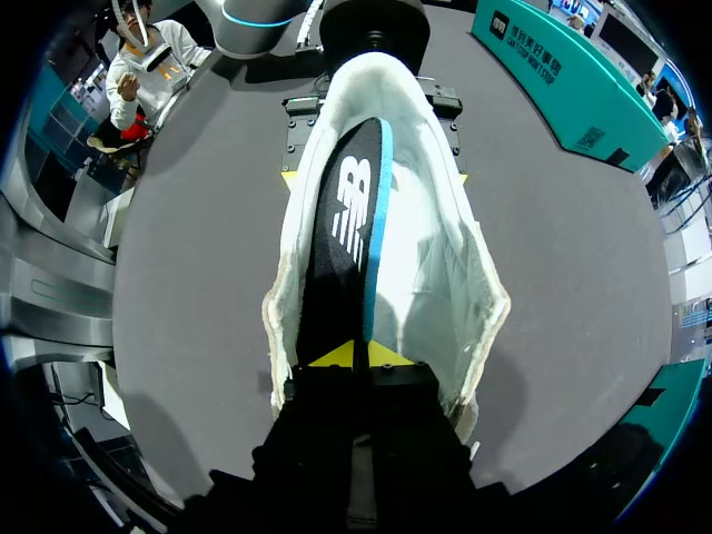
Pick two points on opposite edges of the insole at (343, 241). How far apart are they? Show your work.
Real span ≈ 3.1 cm
Endpoints: (312, 238), (379, 246)
Span in the image = √((379 - 312)² + (246 - 238)²) = 67 px
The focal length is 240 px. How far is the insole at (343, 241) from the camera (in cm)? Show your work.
Distance from the camera = focal length · real span / span in the image = 240 · 3.1 / 67 = 11.1 cm
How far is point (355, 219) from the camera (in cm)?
10.6
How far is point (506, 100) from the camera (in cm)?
22.8
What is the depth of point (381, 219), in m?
0.103
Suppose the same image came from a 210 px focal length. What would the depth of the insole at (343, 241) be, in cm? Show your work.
Distance from the camera = focal length · real span / span in the image = 210 · 3.1 / 67 = 9.7 cm
